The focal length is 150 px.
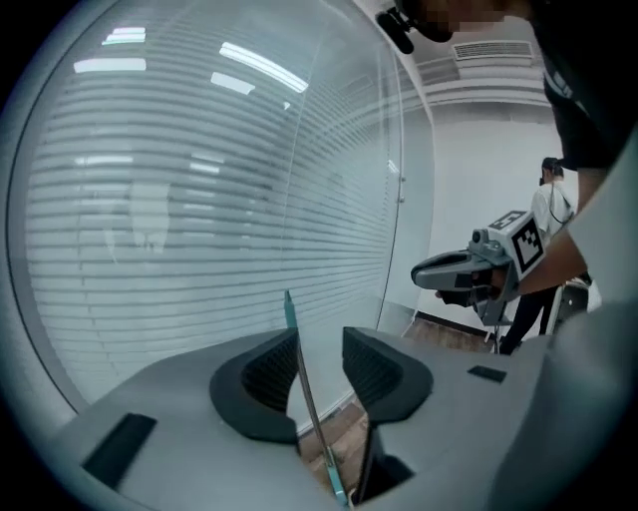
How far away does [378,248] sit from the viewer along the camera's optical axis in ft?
1.921

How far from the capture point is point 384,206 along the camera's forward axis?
0.574 m

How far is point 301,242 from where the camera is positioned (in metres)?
0.337

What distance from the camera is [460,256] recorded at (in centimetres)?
18.5

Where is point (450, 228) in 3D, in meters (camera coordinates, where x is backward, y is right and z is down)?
(-1.370, 1.461, -0.301)

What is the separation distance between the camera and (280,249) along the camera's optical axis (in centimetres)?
30.5

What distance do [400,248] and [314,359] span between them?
67.7 cm

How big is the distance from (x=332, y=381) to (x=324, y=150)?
82.8 cm

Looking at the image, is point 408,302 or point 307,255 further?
point 408,302

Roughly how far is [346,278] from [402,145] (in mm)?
768

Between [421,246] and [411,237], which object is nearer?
[411,237]

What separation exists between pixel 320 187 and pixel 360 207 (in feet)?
0.581

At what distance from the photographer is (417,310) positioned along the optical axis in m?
1.693

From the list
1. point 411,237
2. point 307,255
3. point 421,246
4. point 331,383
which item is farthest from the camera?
point 421,246

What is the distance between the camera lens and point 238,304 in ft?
0.852

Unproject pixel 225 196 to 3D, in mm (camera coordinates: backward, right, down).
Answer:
(-218, -157, -98)

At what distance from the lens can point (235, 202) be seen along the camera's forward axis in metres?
0.231

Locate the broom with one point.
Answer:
[307, 393]
